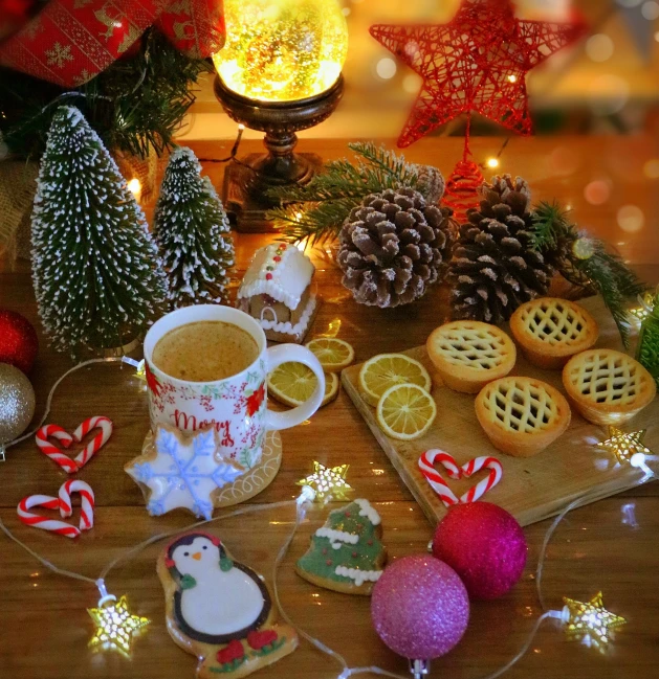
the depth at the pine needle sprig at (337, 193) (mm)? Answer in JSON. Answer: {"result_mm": 977}
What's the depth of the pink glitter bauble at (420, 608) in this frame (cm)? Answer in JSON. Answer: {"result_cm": 69}
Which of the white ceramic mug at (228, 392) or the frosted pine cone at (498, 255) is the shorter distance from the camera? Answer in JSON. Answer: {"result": "white ceramic mug"}
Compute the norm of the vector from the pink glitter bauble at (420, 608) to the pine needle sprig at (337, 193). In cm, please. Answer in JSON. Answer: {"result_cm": 39}
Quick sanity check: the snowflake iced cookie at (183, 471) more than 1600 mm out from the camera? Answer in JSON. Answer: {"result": false}
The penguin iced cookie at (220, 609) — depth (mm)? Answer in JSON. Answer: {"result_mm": 724}
